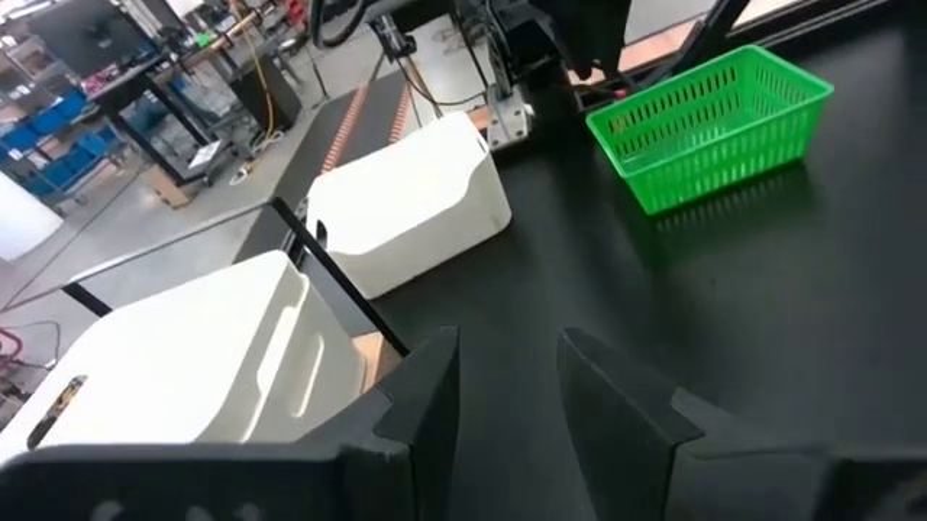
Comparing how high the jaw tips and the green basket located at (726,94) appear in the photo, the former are lower.
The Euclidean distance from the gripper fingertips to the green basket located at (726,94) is 421 mm.
